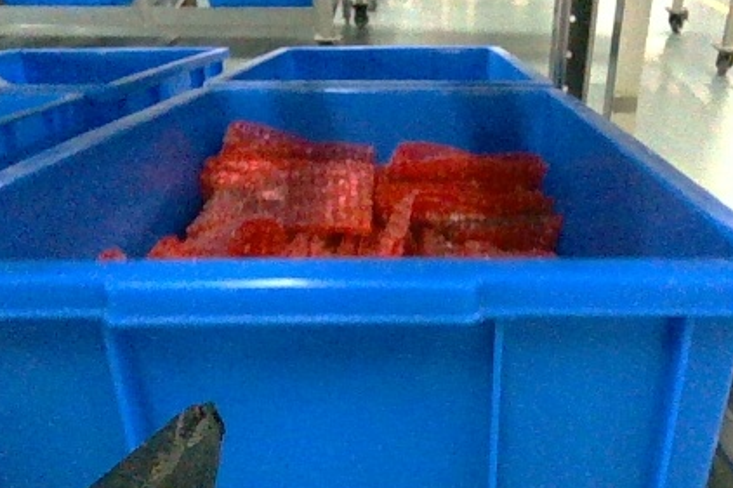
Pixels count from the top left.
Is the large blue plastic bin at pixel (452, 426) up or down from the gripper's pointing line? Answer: down
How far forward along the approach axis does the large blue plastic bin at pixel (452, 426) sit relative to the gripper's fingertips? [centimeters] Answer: roughly 11.9 centimeters
